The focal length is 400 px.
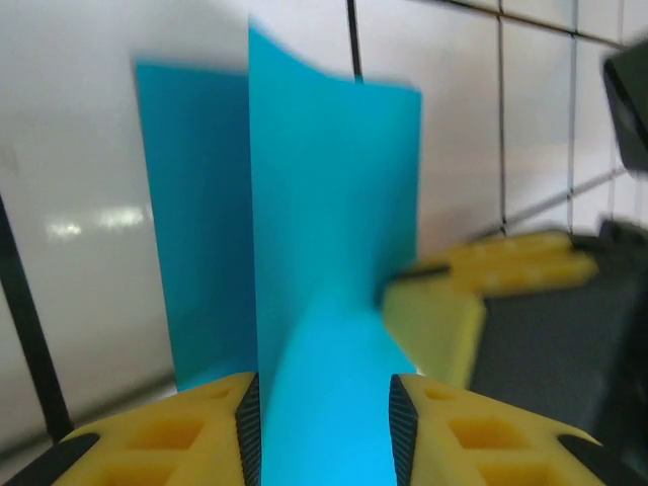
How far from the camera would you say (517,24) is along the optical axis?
196 millimetres

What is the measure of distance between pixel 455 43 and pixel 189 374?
0.516ft

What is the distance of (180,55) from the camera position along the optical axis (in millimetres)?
91

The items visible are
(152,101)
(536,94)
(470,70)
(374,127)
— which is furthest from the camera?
(536,94)

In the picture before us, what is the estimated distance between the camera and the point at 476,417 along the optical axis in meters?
0.070

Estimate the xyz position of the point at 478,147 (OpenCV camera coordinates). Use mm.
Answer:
(71, -45, 182)

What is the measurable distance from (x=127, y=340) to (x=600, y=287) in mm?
113

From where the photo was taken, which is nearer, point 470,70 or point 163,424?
point 163,424

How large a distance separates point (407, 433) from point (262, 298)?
49 mm

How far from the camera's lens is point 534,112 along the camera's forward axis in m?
0.218

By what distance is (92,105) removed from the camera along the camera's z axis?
8.1 cm

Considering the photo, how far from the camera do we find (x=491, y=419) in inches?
2.76

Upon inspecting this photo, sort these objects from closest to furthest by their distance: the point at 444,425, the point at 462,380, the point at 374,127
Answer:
the point at 444,425 → the point at 462,380 → the point at 374,127

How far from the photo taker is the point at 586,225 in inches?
11.81

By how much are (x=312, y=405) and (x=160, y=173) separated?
8.2 cm

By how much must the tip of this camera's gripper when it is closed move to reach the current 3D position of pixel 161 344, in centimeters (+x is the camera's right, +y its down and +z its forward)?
(-4.0, -1.0, 0.1)

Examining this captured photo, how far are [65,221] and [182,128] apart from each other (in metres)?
0.032

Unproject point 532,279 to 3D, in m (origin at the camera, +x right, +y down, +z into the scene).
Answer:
(0.058, 0.010, 0.110)

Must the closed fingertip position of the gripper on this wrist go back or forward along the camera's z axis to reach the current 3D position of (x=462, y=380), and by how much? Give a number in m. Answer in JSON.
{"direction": "forward", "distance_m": 0.018}

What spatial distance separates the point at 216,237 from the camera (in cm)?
10.1

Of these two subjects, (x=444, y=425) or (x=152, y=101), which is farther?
(x=152, y=101)

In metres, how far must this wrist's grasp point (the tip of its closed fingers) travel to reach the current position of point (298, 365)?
0.027

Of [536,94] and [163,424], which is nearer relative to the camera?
[163,424]

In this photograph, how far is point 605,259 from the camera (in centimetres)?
11.1

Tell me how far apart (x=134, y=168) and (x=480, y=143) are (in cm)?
15.2

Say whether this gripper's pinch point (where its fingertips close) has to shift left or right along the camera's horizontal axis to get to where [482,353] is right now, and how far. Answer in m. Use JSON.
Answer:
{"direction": "right", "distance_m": 0.042}

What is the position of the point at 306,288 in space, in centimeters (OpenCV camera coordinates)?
(-0.5, 1.3, 11.8)
